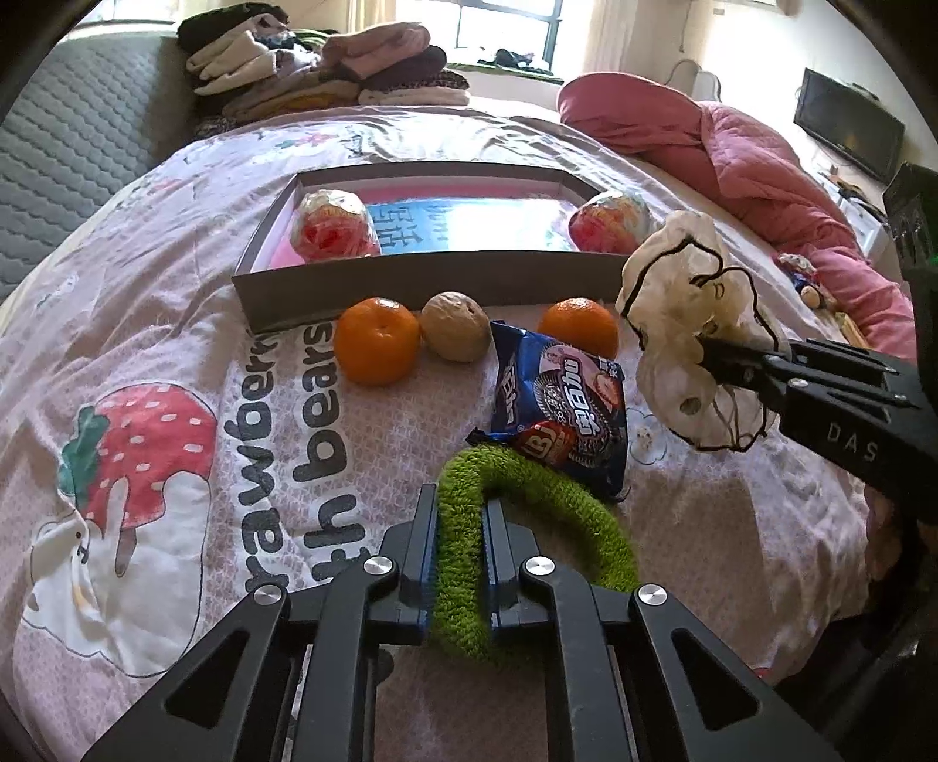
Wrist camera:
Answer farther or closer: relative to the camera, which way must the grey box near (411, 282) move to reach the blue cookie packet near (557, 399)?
closer
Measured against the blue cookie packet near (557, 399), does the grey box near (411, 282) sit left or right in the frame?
left
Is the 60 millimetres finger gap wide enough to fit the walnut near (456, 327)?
yes
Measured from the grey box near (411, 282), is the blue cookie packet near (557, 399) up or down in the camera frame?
down
